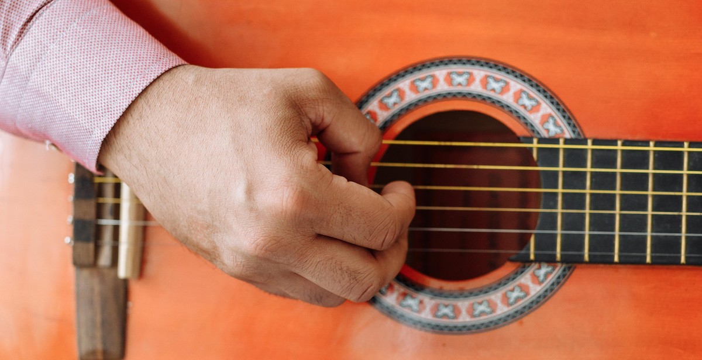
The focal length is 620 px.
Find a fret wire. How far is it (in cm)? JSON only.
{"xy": [533, 237], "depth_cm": 30.2}
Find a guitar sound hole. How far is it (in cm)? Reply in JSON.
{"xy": [464, 203], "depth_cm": 32.1}
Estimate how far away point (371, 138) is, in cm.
27.2
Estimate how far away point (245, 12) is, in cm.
30.1
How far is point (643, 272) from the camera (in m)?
0.307
